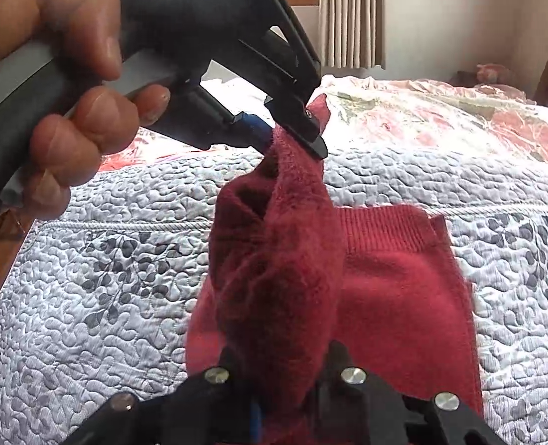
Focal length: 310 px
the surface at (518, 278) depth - 28 centimeters
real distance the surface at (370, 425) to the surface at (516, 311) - 33 centimeters
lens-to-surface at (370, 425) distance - 6 centimeters
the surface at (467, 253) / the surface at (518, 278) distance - 8 centimeters
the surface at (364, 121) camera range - 98 centimeters
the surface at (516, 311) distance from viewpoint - 26 centimeters
